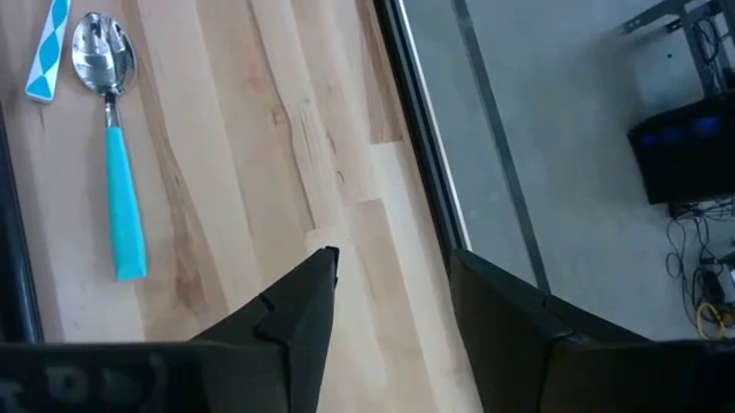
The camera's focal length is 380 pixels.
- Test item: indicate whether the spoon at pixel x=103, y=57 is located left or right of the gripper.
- Left
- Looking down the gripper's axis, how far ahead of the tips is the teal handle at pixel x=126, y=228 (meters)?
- 0.14 meters
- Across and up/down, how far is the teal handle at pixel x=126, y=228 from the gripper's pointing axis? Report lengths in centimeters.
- 18 centimeters to the left, 5 centimeters down
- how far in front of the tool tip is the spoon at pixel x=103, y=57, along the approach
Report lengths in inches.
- 8 inches
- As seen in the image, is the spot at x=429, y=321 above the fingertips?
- No
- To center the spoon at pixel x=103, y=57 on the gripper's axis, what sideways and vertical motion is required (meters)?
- 0.20 meters to the left, 0.06 meters up
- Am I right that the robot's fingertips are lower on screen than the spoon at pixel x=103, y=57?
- Yes
